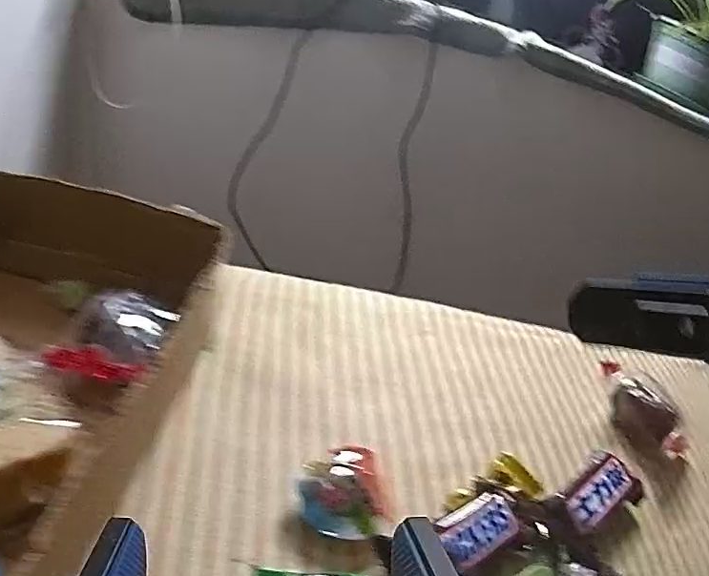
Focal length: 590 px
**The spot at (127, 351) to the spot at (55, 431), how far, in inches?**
2.2 inches.

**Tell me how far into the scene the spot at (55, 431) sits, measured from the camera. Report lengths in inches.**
6.9 inches.

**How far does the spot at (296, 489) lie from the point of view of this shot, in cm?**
22.9 centimeters.

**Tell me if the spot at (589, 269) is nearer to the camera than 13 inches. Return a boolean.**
False

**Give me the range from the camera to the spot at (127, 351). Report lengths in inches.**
8.9 inches.

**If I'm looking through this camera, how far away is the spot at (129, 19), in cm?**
54.3 centimeters.

